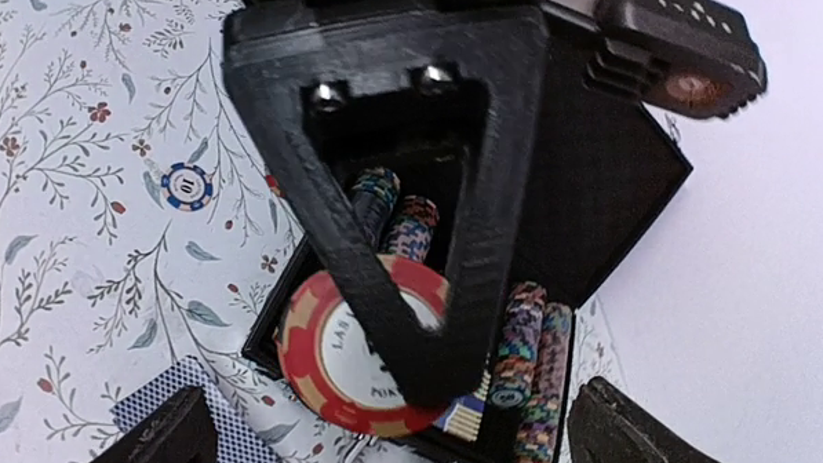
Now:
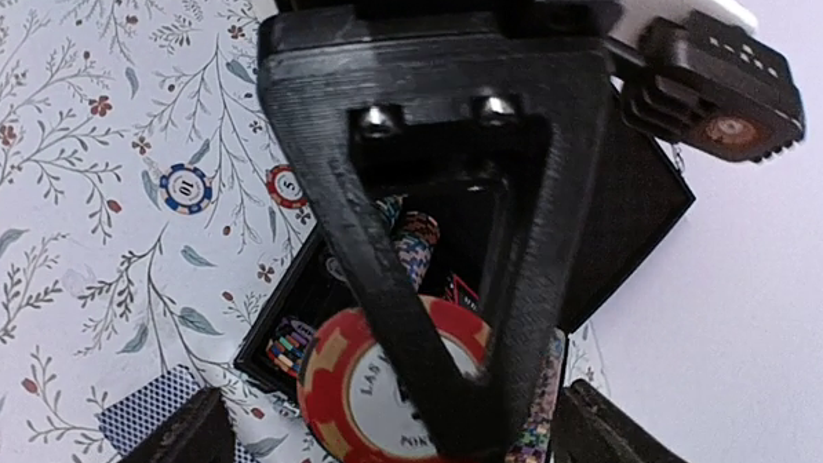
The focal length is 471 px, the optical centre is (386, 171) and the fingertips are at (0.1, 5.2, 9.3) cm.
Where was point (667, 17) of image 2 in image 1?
out of view
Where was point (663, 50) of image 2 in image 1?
[612, 14]
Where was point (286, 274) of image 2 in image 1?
[288, 264]
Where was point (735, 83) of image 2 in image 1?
[685, 40]
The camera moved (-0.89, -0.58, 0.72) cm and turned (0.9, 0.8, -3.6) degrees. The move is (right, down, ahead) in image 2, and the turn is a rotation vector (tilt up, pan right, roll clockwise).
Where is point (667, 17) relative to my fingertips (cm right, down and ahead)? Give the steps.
Match in image 1: out of view, so can't triangulate
Estimated depth: about 10.4 cm
Right of the camera: about 7.4 cm
Down from the camera: about -4.1 cm
Offset = (right, down, depth) - fingertips = (7.4, -4.1, 10.4) - (0.1, 5.2, 9.3) = (7.3, -9.3, 1.1) cm
Between the fingers? no
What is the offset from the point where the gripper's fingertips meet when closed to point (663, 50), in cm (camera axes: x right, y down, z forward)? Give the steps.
Match in image 1: (612, 14)
Lens distortion: too large to triangulate
Estimated depth: about 9.9 cm
Right of the camera: about 6.8 cm
Down from the camera: about -3.0 cm
Offset = (right, down, depth) - fingertips = (6.8, -3.0, 9.9) - (0.1, 5.2, 9.3) = (6.7, -8.2, 0.6) cm
Between the fingers? no
